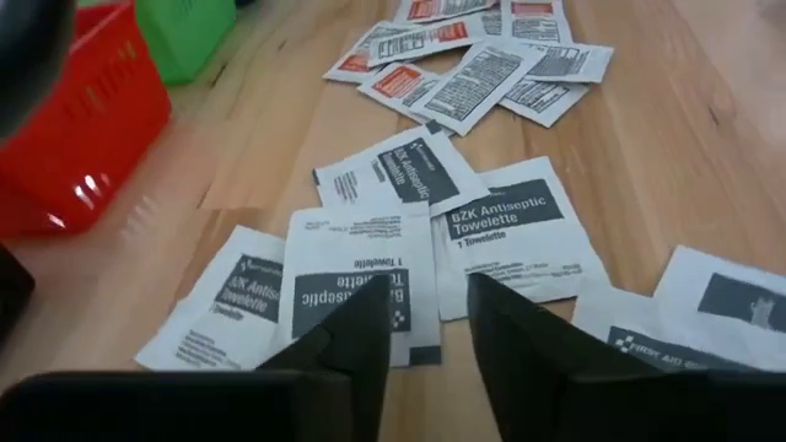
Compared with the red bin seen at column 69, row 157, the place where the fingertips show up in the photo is lower.
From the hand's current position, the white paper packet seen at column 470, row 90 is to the right.
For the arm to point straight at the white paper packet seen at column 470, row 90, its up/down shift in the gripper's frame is 5 cm up.
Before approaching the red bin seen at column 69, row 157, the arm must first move 14 cm left and 3 cm up.
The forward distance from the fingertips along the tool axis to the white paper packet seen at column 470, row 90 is 9 cm.
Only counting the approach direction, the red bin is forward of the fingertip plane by 6 cm.
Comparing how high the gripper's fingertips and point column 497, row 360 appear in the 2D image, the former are higher.
